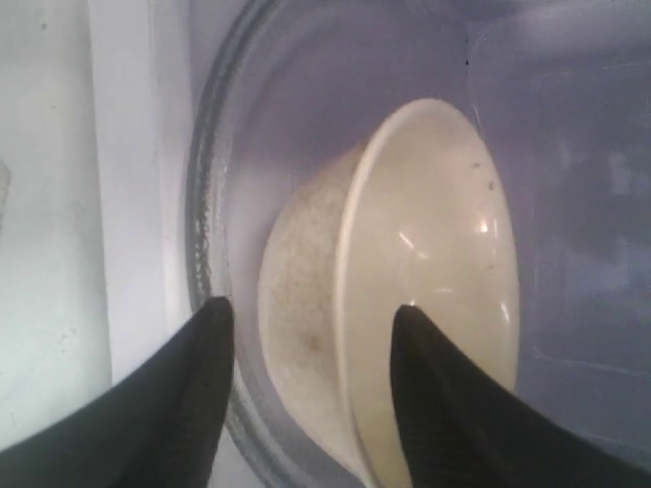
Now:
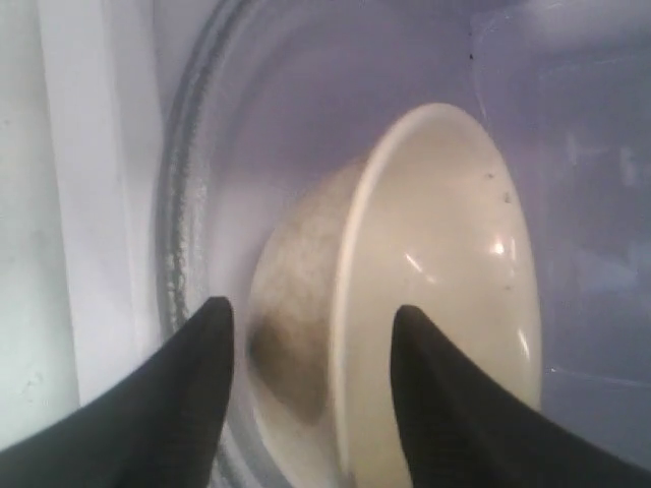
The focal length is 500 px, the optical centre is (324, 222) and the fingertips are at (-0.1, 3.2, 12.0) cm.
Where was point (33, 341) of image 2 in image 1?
[68, 299]
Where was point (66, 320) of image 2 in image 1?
[101, 285]
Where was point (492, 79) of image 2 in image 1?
[483, 84]
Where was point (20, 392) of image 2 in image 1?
[55, 342]
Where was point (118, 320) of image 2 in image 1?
[150, 279]
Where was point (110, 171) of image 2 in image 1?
[148, 146]
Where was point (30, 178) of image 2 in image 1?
[70, 154]
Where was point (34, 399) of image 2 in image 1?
[67, 350]
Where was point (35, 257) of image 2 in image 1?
[72, 225]
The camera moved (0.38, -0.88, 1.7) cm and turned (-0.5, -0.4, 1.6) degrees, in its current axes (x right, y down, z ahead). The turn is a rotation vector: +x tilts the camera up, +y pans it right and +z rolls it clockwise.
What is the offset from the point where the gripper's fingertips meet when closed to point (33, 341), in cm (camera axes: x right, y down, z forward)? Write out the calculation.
Same point in image 1: (68, 299)
Lens distortion: small
Without the rotation = (68, 299) rotated by (0.5, 0.4, -1.6) degrees = (75, 301)
Shift in x = 75 - 33 = 42 px
Pixels from centre = 75 - 324 = -249 px
Depth = (focal length * move right - pixels from centre * move ahead) / shift = (500 * 0.38 - (-249) * 1.7) / 42 = (190 - (-423.3)) / 42 = 613.3 / 42 = 14.6 cm
Right of the camera = (x - centre x) * depth / focal length = (33 - 324) * 14.6 / 500 = -8.5 cm
Down from the camera = (y - centre y) * depth / focal length = (341 - 222) * 14.6 / 500 = 3.5 cm
Offset = (right, down, depth) - fingertips = (-8.5, 3.5, 14.6) - (-0.1, 3.2, 12.0) = (-8.4, 0.3, 2.6) cm
If I closed now, would that point be between the fingertips? no
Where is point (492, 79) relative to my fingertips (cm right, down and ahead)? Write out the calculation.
Same point in image 1: (483, 84)
Lens distortion: small
Without the rotation = (483, 84) rotated by (0.5, 0.4, -1.6) degrees = (483, 75)
Shift in x = 483 - 492 = -9 px, too small to triangulate
Estimated depth ≈ 32.8 cm
Right of the camera = (x - centre x) * depth / focal length = (492 - 324) * 32.8 / 500 = 11.0 cm
Down from the camera = (y - centre y) * depth / focal length = (79 - 222) * 32.8 / 500 = -9.4 cm
Offset = (right, down, depth) - fingertips = (11.0, -9.4, 32.8) - (-0.1, 3.2, 12.0) = (11.1, -12.6, 20.8) cm
If I closed now, would that point be between the fingertips? no
